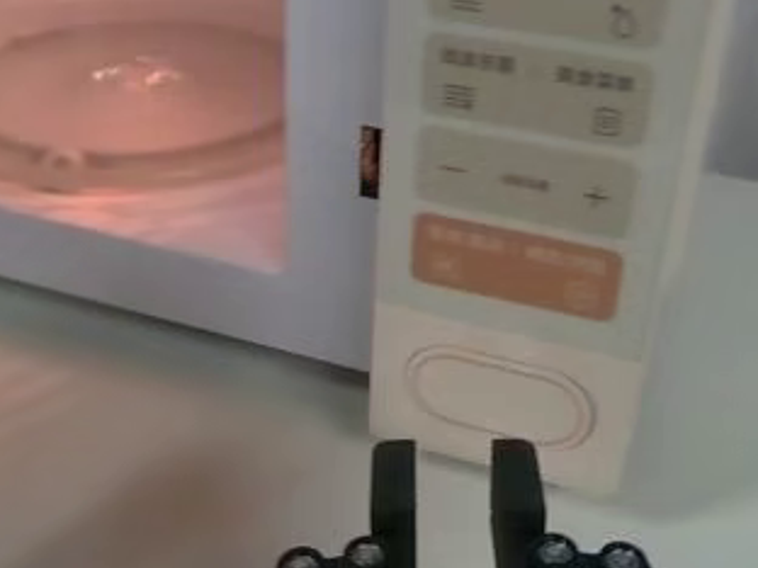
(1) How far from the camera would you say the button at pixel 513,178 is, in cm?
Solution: About 25.6 centimeters.
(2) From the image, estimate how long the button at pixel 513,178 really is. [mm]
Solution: About 57 millimeters.
